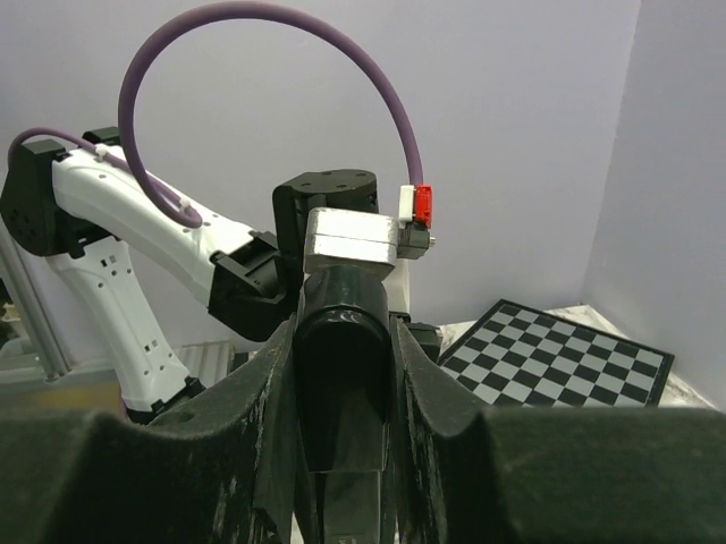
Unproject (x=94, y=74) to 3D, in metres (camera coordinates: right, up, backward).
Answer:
(-0.384, 0.283, -0.623)

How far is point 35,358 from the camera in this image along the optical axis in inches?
32.01

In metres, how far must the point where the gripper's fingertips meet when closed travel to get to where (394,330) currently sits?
0.022

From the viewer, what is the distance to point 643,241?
79.1 cm

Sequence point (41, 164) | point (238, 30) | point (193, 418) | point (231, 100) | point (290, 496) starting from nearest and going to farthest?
point (193, 418), point (290, 496), point (41, 164), point (238, 30), point (231, 100)

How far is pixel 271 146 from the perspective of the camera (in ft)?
2.328

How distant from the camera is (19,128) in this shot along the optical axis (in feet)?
2.085

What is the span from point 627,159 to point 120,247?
0.827 meters

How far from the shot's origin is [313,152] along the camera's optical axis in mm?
726

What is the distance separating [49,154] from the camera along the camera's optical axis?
37.0 centimetres

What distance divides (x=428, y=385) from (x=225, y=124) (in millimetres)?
681

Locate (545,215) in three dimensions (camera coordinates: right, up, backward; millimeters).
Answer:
(349, 114, -866)

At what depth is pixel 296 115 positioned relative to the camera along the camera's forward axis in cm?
69.5

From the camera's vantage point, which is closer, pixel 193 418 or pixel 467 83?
pixel 193 418

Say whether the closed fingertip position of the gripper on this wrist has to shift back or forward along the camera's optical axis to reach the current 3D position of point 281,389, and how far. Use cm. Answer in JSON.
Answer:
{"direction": "back", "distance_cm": 5.1}

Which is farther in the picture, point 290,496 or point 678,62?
point 678,62

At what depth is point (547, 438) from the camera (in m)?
0.033

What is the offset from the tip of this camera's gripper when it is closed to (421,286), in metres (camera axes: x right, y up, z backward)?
(0.115, -0.004, -0.732)

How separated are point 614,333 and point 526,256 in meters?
0.219

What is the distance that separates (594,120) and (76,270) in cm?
83.4

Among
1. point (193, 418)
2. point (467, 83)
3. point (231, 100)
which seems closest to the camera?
point (193, 418)

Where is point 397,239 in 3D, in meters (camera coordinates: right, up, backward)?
(0.015, 0.016, -0.206)

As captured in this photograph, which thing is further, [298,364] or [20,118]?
[20,118]

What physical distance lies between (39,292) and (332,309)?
32.11 inches

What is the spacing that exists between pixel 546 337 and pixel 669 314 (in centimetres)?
20.4

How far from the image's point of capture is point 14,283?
0.691m

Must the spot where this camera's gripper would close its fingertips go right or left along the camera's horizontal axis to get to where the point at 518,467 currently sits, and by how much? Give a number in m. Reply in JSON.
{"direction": "right", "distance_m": 0.017}
